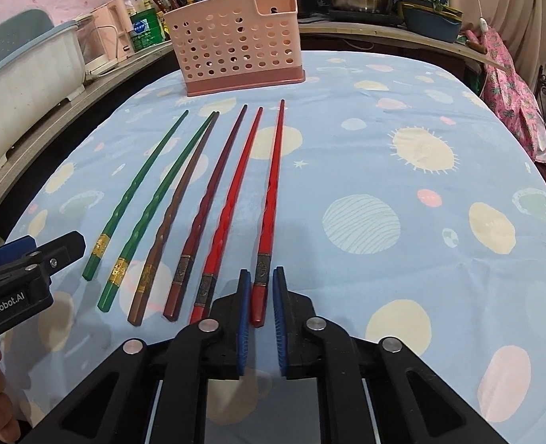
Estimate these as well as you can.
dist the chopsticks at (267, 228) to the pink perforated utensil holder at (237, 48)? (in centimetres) 26.8
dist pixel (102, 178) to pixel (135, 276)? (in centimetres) 15.7
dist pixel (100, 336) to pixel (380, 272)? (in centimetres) 17.3
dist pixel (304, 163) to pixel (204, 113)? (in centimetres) 16.6
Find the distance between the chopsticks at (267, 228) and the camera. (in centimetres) 15.1
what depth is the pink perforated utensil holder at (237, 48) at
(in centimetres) 27.0
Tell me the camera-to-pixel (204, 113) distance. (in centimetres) 27.5
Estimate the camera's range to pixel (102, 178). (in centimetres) 22.7
